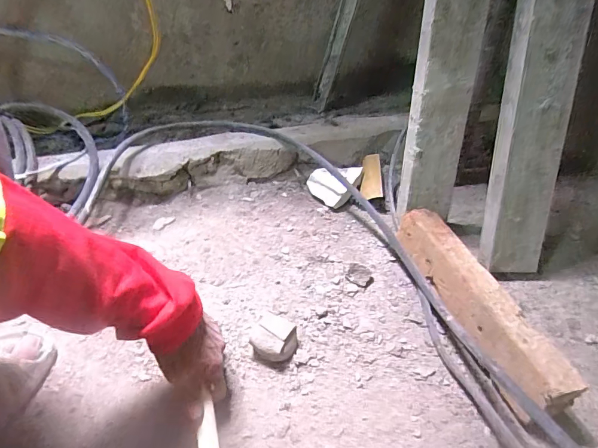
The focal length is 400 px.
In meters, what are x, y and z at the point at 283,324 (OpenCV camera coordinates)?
(-0.020, 0.133, 0.532)

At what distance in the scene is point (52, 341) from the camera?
536 mm

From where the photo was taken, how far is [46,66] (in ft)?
2.883

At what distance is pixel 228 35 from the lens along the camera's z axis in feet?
3.241

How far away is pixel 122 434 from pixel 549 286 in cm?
65.6

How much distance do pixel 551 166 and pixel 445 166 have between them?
0.499 ft

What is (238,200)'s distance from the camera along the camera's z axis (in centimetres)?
79.0

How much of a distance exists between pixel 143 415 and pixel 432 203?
1.813 ft

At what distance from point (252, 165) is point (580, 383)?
0.629 metres

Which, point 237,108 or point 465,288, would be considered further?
point 237,108

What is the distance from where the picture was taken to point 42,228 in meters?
0.309

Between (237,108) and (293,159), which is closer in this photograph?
(293,159)

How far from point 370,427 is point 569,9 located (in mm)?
606

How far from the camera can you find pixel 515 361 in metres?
0.468

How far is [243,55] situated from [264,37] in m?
0.069

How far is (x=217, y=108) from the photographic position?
39.20 inches

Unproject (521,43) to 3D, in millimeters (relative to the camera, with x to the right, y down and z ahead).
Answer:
(322, -262, 580)

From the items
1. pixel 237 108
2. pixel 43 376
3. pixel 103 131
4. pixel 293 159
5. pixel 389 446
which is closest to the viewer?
pixel 389 446

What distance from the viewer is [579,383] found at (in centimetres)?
43.6

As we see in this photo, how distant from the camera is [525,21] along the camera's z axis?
56.7cm

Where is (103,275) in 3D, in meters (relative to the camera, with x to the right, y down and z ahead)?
(-0.171, 0.045, 0.350)

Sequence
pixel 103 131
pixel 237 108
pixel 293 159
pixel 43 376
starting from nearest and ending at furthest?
1. pixel 43 376
2. pixel 293 159
3. pixel 103 131
4. pixel 237 108

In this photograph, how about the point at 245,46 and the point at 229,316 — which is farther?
the point at 245,46
